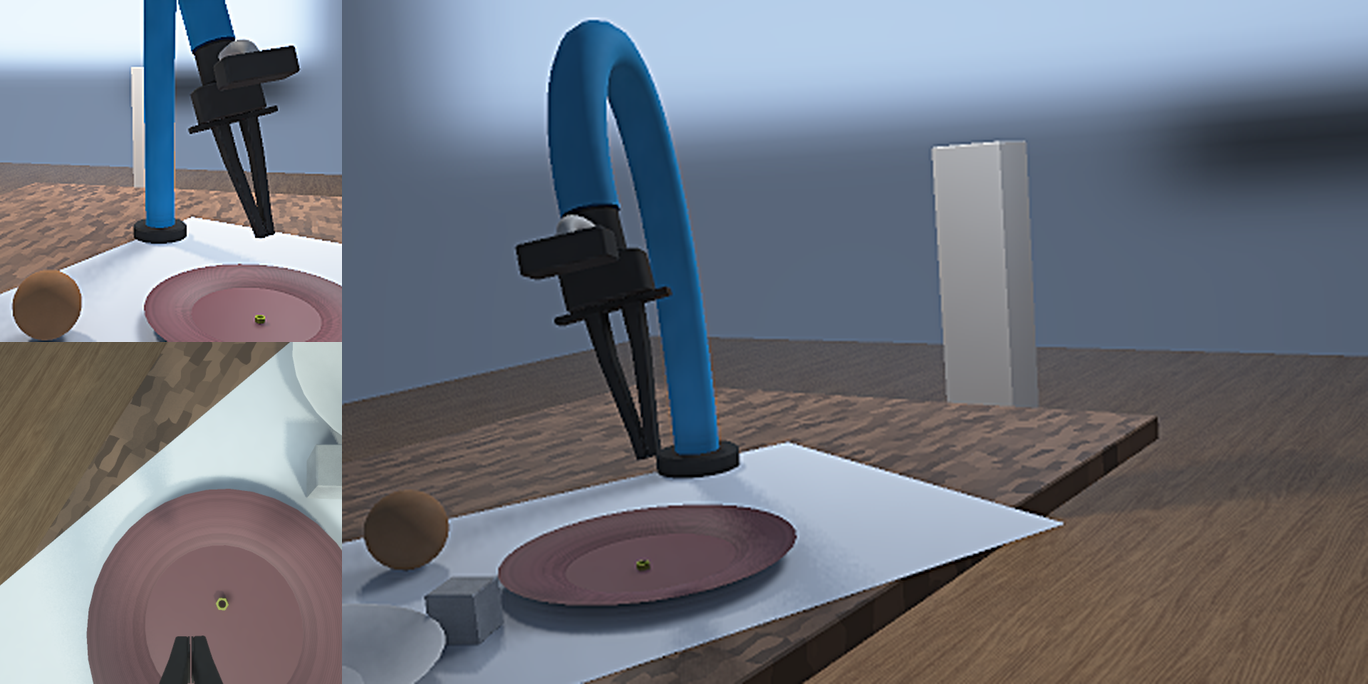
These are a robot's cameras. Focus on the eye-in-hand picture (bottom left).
The end effector points straight at the block after shifting 114 millimeters to the right and 107 millimeters up.
The forward distance from the fingertips along the gripper's axis to the nut is 79 millimeters.
The arm's lateral step to align the jaws with the nut is 27 millimeters to the right.
The z-distance from the camera to the block is 205 millimeters.
